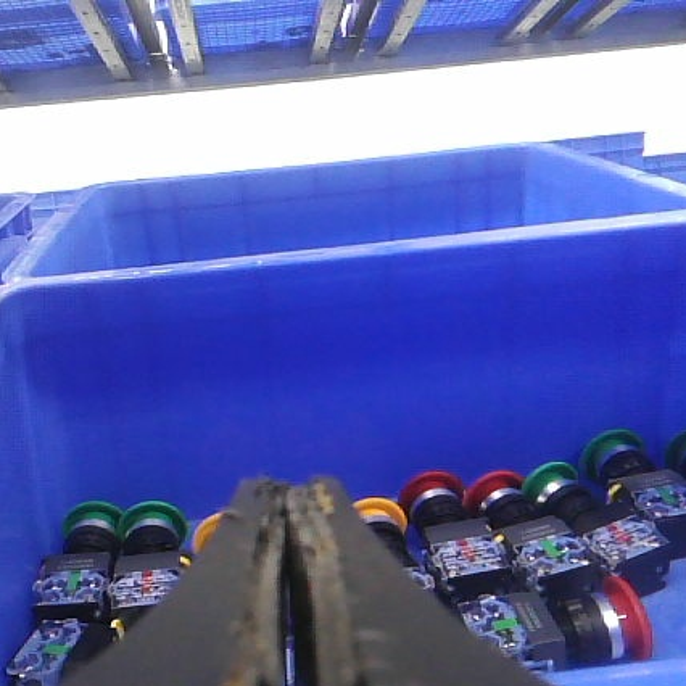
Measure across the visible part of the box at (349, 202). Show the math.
Actual size ≈ 44.8 cm
Endpoints: (43, 233), (642, 174)
Apparent size = sqrt((642 - 43)^2 + (233 - 174)^2) = 602 px
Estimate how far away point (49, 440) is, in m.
0.44
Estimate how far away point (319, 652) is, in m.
0.08
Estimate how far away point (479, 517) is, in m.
0.42
